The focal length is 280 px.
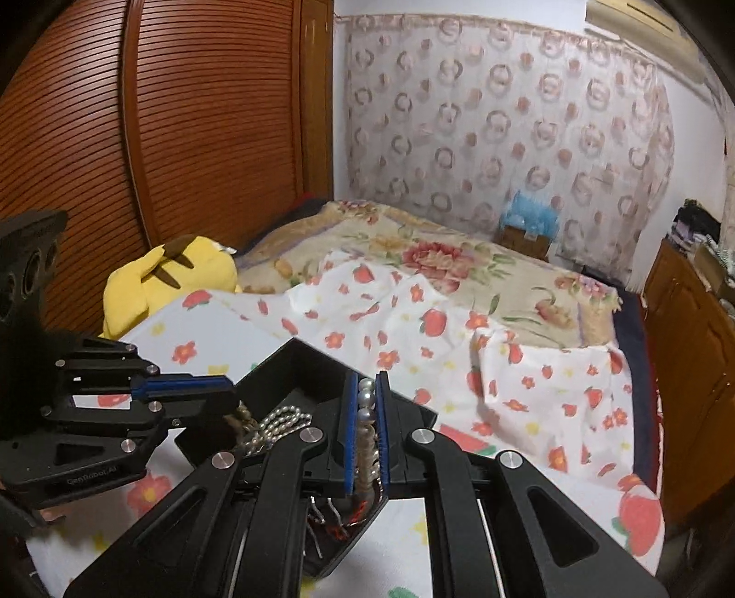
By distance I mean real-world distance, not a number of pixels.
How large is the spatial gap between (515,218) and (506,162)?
0.373 m

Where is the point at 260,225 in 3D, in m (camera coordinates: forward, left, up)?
(1.070, 0.435, 0.347)

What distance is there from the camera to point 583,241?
4.606ft

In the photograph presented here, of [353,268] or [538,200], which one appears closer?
[353,268]

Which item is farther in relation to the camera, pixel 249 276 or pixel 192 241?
pixel 249 276

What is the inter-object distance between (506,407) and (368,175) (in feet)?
6.578

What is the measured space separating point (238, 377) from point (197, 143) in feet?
2.770

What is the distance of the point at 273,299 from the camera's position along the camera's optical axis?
0.645 meters

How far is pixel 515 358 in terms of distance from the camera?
23.52 inches

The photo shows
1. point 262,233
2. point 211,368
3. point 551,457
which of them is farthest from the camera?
point 262,233

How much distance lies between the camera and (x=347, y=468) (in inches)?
2.78

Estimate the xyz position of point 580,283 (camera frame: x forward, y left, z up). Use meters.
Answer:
(0.901, -0.869, 0.110)

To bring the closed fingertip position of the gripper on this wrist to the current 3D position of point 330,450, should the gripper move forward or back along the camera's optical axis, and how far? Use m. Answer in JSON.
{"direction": "back", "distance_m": 0.052}

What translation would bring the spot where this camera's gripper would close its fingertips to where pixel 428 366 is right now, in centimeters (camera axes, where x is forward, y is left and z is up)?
(46.8, -13.4, -8.6)

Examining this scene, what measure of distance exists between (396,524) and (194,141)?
3.377 feet

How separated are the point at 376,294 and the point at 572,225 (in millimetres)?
1519

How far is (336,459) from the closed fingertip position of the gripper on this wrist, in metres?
0.057

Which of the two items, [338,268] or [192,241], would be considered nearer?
[192,241]

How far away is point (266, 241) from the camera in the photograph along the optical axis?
38.33 inches

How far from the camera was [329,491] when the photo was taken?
2.62 inches

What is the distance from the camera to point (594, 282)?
0.907m

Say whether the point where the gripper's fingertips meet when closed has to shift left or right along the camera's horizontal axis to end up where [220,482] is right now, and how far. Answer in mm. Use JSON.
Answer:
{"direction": "left", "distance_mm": 39}

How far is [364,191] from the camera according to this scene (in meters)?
2.134

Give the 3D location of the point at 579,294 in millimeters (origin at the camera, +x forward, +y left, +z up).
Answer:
(857, -813, 60)

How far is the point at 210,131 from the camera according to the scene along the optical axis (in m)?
0.695

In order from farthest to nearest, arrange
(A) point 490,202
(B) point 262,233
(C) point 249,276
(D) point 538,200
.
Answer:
1. (A) point 490,202
2. (D) point 538,200
3. (B) point 262,233
4. (C) point 249,276

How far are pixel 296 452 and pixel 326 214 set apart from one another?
3.967 ft
